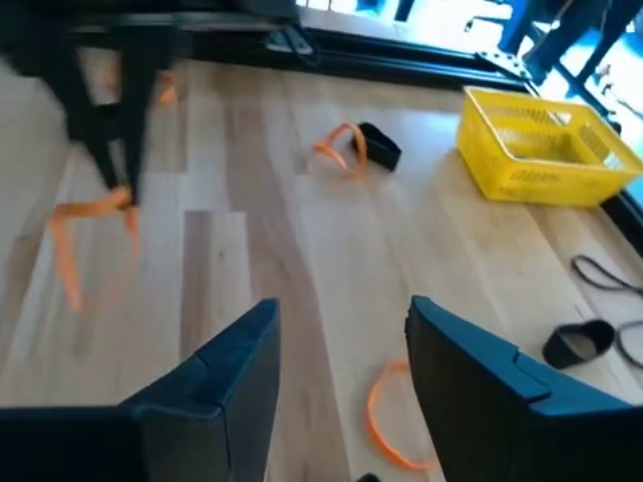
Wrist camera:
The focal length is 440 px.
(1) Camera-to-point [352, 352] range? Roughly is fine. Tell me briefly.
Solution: About 27 cm from the camera.
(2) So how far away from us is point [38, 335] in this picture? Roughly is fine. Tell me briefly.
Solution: The depth is 23 cm.
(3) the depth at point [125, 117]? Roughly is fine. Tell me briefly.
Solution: About 19 cm.
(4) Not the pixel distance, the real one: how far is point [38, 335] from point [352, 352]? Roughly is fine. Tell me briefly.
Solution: I'd say 18 cm.
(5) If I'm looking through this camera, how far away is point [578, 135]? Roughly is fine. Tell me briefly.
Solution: 47 cm.
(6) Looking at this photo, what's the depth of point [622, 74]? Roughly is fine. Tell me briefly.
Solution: Close to 325 cm.
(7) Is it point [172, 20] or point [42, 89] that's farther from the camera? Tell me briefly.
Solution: Point [42, 89] is more distant.
